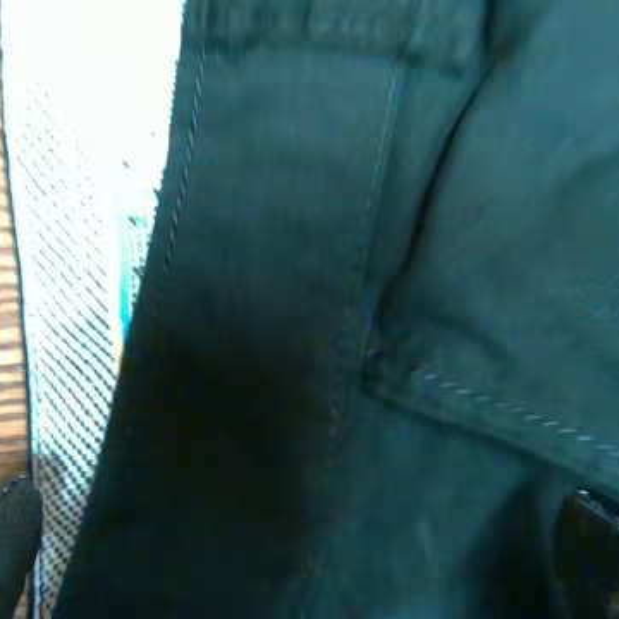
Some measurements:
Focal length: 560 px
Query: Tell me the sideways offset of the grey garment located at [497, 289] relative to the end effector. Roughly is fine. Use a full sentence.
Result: The side offset from the fingertips to the grey garment works out to 4 centimetres right.
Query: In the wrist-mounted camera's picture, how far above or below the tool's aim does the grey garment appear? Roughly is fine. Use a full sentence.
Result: In the gripper frame, the vertical correction needed to align with the grey garment is 3 centimetres up.
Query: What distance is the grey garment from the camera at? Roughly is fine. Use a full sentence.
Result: The distance from the camera to the grey garment is 11 centimetres.
